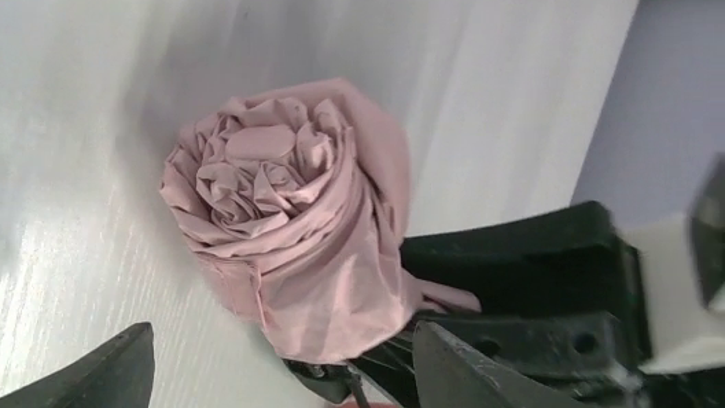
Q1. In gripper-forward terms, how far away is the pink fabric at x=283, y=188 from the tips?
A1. 4.6 centimeters

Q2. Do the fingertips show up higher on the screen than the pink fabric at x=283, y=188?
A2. no

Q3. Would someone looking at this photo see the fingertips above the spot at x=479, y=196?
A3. no

